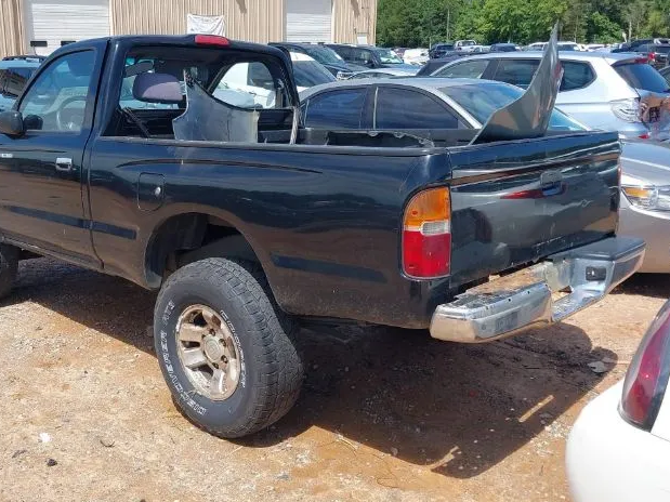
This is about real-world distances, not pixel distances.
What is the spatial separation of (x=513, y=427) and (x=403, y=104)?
368cm

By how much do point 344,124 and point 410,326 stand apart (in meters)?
4.58

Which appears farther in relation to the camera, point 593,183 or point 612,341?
point 612,341

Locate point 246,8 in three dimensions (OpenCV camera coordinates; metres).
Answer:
(-3.76, -10.31, 30.88)

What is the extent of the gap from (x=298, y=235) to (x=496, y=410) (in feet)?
5.19

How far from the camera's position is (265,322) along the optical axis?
10.8ft

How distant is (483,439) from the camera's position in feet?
12.0

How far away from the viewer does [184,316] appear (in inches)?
143

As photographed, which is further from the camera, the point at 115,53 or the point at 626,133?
the point at 626,133

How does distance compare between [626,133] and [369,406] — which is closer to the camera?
[369,406]

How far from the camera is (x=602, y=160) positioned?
370 cm

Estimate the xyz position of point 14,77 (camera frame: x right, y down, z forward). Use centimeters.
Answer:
(-548, -297, 1226)

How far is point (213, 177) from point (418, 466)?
63.4 inches

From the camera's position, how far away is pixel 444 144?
16.0ft

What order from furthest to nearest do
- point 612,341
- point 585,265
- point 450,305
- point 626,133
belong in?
1. point 626,133
2. point 612,341
3. point 585,265
4. point 450,305

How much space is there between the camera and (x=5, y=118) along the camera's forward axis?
4.55 m

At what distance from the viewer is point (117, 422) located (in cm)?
379

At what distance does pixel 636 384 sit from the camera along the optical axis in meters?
2.12

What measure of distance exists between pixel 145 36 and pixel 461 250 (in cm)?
252

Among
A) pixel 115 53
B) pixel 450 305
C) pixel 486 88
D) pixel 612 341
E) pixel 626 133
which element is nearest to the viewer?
pixel 450 305

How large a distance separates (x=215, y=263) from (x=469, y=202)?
1271 mm

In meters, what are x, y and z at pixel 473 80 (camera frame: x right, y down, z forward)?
(1.27, -1.57, 6.84)

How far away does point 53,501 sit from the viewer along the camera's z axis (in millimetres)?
3114
